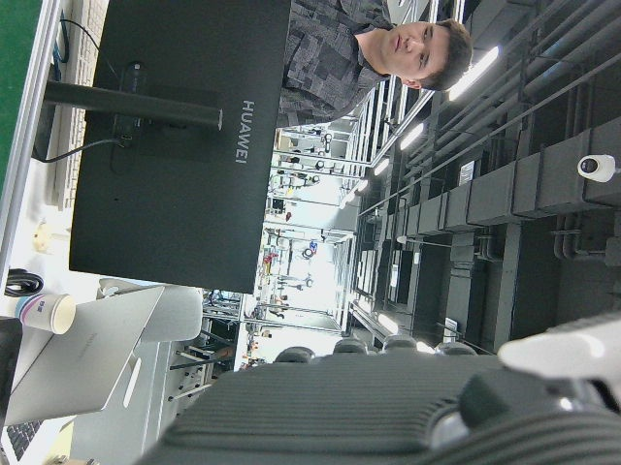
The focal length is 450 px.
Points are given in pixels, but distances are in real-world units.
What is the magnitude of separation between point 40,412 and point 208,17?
0.716 meters

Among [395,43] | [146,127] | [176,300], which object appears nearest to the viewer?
[146,127]

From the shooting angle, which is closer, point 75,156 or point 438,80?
point 75,156

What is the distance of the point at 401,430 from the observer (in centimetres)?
8.0

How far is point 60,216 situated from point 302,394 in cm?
89.3

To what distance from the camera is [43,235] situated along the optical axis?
78.6cm

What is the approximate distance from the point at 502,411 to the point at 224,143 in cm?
70.2

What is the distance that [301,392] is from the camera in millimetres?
94

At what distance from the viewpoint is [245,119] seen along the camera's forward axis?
732 mm

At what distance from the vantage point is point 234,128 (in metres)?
0.731

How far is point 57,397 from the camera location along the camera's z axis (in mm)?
772

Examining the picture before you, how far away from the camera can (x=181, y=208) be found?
0.730 meters

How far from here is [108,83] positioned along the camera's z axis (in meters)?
0.748

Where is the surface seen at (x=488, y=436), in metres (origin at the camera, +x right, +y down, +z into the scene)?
(0.027, 0.031, 0.068)

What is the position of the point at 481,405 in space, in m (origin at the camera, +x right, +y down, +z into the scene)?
(0.029, 0.029, 0.077)

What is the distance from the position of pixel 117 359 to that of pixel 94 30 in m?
0.624

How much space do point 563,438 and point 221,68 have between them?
0.758 m

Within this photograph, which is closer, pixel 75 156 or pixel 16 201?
pixel 16 201

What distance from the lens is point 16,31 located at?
0.320 meters

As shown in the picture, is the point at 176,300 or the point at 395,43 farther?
the point at 176,300

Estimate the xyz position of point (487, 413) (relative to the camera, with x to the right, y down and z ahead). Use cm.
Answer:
(2.9, 3.0, 7.5)

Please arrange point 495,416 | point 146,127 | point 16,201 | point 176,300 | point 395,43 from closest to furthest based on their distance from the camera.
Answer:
1. point 495,416
2. point 16,201
3. point 146,127
4. point 395,43
5. point 176,300

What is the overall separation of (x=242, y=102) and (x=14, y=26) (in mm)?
430
